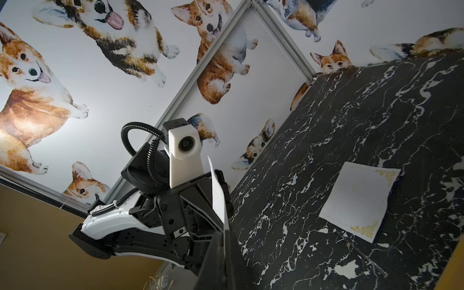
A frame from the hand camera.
Measure how far the sheet @ (218, 200) is from the gripper's fingertips.

I estimate 7.9 centimeters.

